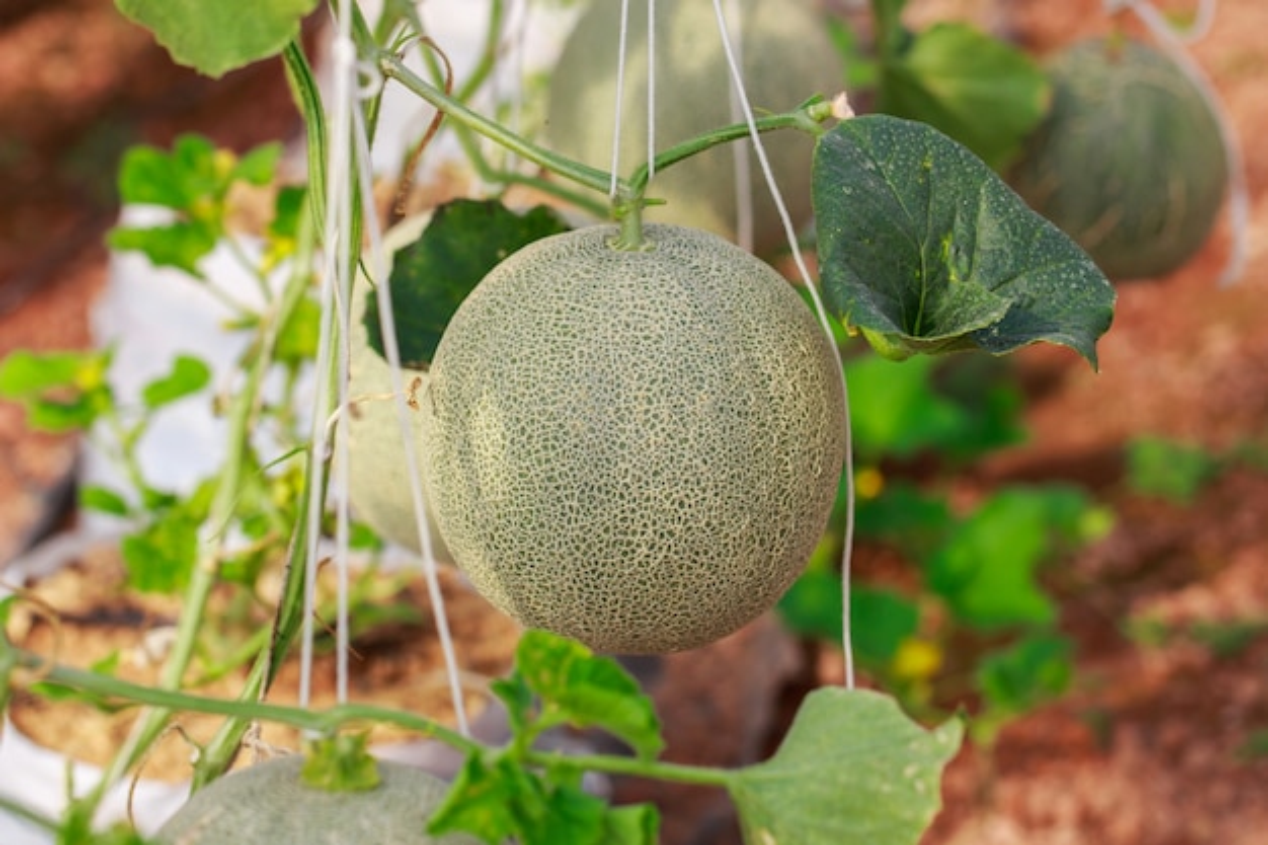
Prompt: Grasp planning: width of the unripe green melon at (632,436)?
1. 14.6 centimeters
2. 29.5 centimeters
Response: 1.

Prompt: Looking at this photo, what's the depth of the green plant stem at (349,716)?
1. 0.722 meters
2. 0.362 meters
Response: 1.

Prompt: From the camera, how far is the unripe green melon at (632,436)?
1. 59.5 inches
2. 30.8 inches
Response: 2.

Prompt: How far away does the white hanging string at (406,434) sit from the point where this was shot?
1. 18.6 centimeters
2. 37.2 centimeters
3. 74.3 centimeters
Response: 3.

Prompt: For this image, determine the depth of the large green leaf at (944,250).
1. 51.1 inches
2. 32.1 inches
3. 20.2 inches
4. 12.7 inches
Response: 2.

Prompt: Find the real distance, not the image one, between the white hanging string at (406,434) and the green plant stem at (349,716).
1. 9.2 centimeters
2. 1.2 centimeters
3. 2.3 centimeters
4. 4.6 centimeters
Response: 1.

